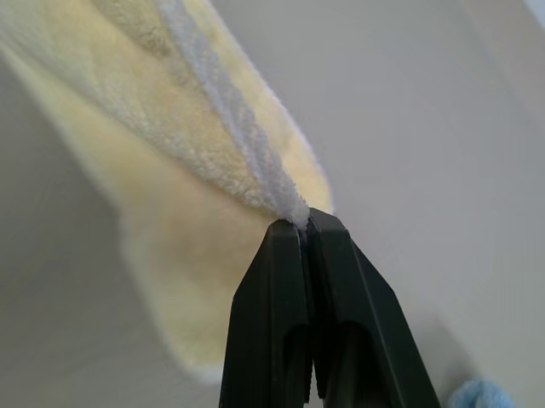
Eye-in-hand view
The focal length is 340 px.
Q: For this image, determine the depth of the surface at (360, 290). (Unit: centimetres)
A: 6.4 cm.
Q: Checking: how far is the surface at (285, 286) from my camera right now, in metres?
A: Roughly 0.065 m from the viewpoint.
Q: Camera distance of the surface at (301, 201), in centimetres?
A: Its depth is about 9.1 cm.
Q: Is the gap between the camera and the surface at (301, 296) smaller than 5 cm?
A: nope
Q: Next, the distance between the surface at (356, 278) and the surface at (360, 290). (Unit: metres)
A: 0.003 m or so.
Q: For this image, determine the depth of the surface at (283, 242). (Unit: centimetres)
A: Depth: 7.5 cm.
